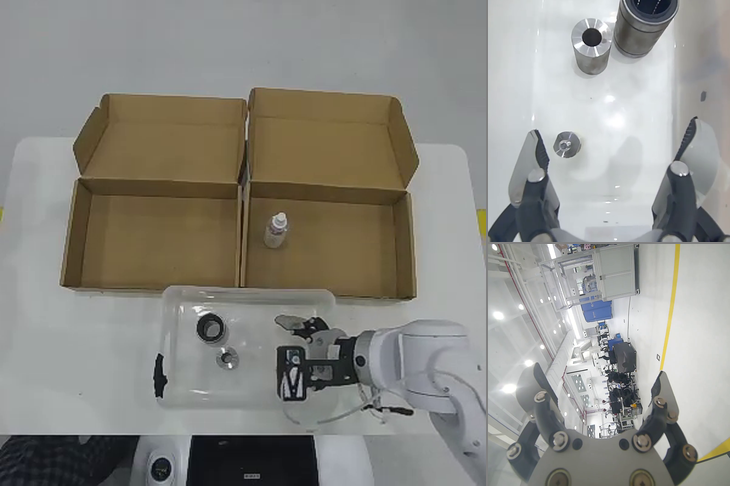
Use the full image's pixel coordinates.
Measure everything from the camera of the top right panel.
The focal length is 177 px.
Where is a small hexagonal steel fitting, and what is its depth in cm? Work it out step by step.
Pixel: (567, 146)
Endpoints: (561, 156), (573, 132)
Apparent size = sqrt((573 - 561)^2 + (156 - 132)^2) = 27 px
Real size ≈ 2.5 cm
Distance from the camera = focal length * real size / apparent size = 177 * 2.5 / 27 = 16.4 cm
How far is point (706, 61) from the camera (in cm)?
16.7
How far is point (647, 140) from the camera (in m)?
0.220
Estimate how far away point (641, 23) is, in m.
0.150
